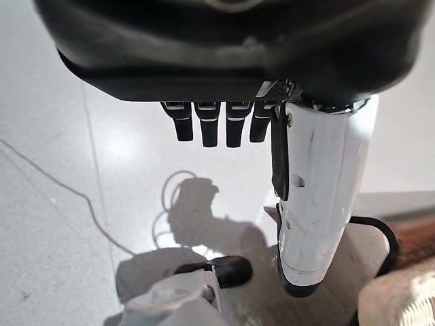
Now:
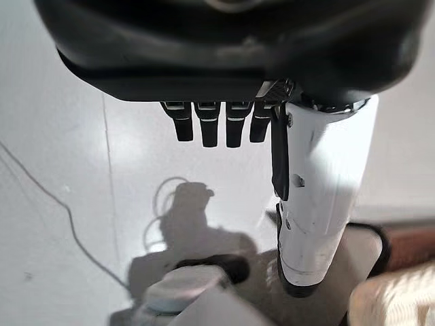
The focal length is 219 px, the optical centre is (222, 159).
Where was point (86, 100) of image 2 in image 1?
[68, 105]
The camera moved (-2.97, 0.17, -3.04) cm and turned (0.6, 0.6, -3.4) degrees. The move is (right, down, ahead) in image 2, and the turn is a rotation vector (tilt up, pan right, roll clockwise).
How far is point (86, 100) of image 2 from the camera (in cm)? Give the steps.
Match in image 1: (68, 105)
Lens distortion: small
Without the rotation = (68, 105) rotated by (-0.6, -0.6, 3.4) degrees = (68, 98)
Parallax in x = 68 - 86 = -18 px
Pixels from centre = 68 - 222 = -154 px
Depth = (focal length × move right - pixels from centre × move ahead) / parallax = (219 × (-2.97) - (-154) × (-3.04)) / (-18) = (-650.43 - 468.16) / (-18) = -1118.59 / (-18) = 62.1 cm
